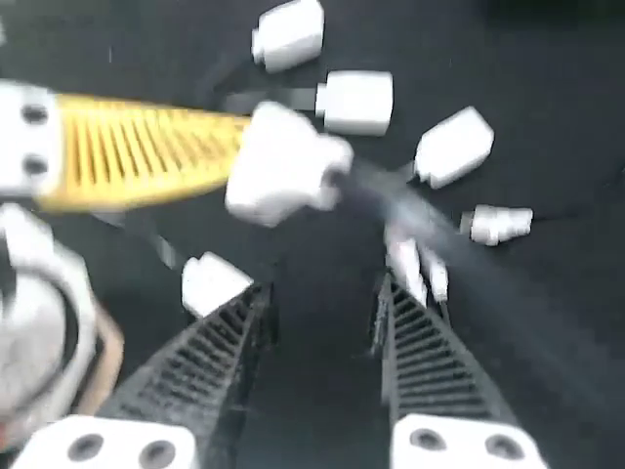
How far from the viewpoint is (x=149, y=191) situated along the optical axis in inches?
3.75

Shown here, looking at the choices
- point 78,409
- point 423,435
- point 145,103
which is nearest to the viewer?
point 423,435

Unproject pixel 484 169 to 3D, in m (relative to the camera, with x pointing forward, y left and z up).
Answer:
(0.331, -0.121, 0.049)

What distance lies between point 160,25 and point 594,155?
35.4 centimetres

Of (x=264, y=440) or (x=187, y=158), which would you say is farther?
(x=264, y=440)

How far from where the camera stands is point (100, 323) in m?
0.274

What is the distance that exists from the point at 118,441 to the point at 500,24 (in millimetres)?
412

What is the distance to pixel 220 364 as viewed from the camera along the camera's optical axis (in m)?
0.092

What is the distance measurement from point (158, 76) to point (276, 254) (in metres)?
0.169

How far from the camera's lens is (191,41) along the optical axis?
1.151 ft

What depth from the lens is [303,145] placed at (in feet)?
0.301

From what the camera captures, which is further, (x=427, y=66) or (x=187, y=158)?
(x=427, y=66)

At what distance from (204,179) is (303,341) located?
0.201 m

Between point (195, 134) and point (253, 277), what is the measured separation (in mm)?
203

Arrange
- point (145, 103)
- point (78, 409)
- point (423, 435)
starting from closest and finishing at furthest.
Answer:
point (423, 435), point (78, 409), point (145, 103)

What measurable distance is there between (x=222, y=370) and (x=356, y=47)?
0.327m

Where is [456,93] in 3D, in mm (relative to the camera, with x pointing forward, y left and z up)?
(351, -106, 112)

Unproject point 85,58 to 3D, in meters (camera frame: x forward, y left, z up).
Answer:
(0.340, 0.183, 0.136)

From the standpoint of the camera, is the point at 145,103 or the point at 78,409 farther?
the point at 145,103

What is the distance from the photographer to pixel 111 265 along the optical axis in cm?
29.1

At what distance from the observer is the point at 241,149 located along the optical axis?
0.101m

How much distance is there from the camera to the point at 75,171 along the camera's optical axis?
89mm

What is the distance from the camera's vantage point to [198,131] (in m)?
0.099
